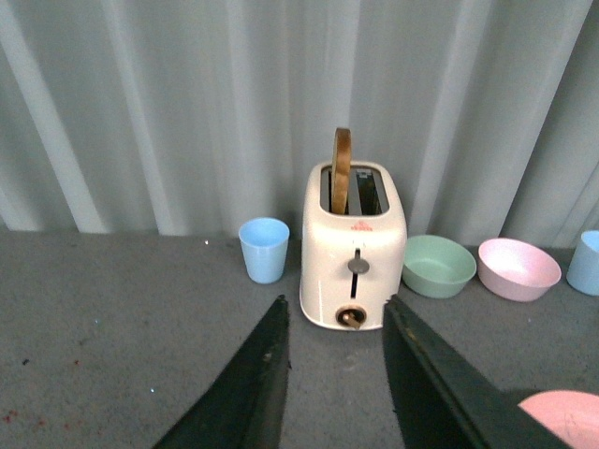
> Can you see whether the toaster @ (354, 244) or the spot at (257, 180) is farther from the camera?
The spot at (257, 180).
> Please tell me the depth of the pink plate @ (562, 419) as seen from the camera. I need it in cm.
It's about 39.8cm away.
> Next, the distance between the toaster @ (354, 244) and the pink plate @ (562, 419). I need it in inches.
They're about 11.4in apart.
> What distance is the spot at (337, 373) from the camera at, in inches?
Estimated at 18.4in.
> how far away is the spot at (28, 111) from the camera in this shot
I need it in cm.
Looks like 59.2cm.
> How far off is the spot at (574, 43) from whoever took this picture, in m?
Depth: 0.472m.
